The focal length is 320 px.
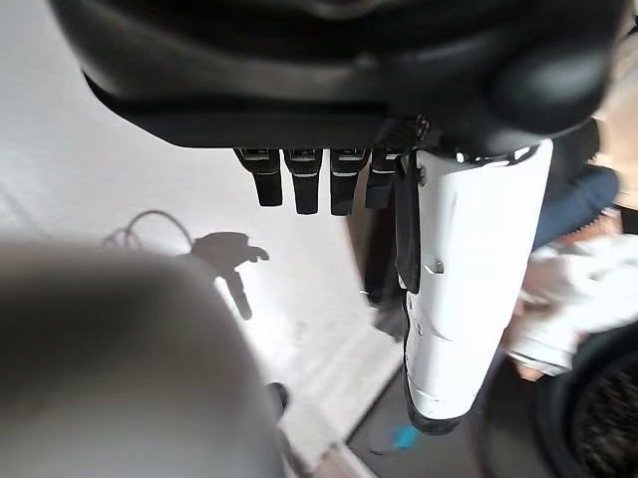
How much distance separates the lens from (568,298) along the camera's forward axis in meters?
0.383

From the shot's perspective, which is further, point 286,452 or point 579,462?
point 286,452

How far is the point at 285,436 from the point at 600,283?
22.31 inches

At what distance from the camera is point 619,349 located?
46.4 centimetres

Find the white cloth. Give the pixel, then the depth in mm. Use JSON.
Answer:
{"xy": [587, 290], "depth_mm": 375}

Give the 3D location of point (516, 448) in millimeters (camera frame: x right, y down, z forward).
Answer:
(247, 275, 416)

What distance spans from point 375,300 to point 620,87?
55.7cm

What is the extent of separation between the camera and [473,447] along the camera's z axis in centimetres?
45.3

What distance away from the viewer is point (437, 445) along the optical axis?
1.607 feet

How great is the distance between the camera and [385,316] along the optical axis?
0.709 meters

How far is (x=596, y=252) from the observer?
394mm

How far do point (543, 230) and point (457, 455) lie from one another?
1.113 ft

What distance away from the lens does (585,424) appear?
403mm

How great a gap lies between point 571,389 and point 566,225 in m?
0.228

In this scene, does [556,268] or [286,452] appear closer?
[556,268]

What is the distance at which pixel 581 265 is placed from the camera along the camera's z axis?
38.5 cm

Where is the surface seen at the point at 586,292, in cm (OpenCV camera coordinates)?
(30.4, 6.5, 37.5)
